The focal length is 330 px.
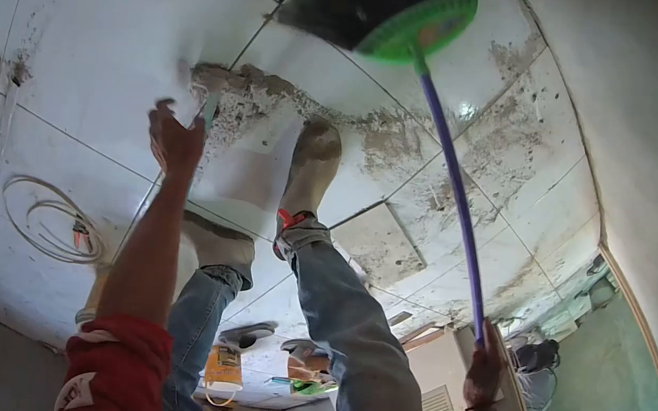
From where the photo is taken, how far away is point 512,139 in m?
0.776

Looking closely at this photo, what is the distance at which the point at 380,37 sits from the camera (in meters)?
0.462

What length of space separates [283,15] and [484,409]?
0.769 m

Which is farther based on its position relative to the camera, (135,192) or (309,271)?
(135,192)

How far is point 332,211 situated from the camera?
0.838m

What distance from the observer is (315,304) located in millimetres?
505

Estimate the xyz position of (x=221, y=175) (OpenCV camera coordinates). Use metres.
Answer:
(-0.247, -0.068, 0.717)

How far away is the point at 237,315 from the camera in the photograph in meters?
1.181

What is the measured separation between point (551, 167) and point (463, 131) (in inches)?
17.29

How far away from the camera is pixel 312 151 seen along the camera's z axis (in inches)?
25.38

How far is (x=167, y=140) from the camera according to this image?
0.462 meters

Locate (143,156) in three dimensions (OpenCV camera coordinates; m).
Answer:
(-0.420, -0.108, 0.645)

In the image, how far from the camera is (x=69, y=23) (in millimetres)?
398

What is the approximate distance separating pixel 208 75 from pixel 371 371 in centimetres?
52.4

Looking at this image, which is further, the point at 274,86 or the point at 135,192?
the point at 135,192

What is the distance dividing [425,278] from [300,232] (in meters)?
0.716

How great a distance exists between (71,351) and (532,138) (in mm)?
1056

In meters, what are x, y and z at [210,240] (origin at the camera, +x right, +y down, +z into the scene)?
(-0.304, 0.093, 0.794)

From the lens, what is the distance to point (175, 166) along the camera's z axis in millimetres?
468

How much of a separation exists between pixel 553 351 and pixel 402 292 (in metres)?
1.932
